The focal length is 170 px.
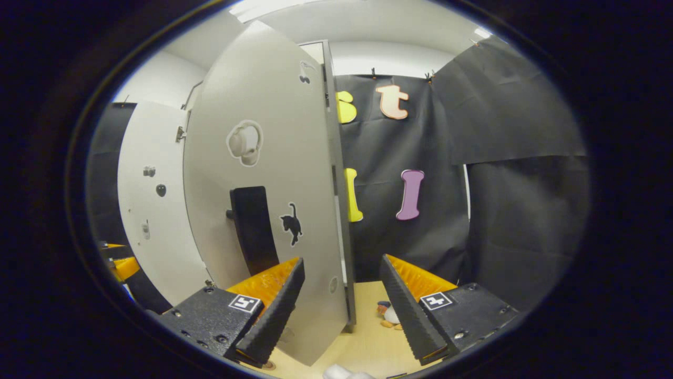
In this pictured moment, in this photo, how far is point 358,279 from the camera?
89.5 cm

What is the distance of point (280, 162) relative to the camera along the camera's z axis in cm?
18.7

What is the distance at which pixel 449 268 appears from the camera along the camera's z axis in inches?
32.23

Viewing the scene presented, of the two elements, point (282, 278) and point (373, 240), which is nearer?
point (282, 278)

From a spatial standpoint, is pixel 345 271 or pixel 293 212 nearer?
pixel 293 212

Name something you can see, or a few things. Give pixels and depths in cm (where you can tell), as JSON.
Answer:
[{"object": "small toy", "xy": [388, 314], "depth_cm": 42.4}, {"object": "wooden table", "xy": [368, 342]}, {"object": "black handle", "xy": [255, 229]}]

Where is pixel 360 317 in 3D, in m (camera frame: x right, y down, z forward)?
(0.095, 0.553, 0.491)

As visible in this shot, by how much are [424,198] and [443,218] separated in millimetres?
192

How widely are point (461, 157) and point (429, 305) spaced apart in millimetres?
953

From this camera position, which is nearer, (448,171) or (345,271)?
(345,271)

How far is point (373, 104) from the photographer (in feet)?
2.686

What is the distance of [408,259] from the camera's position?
87.1 cm

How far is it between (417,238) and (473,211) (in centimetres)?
37.7

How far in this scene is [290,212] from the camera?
7.83 inches

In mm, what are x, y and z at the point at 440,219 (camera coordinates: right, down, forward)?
(595, 165, 824)

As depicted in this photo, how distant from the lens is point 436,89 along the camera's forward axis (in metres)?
0.737

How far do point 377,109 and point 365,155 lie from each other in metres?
0.321

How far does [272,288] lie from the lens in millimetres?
87
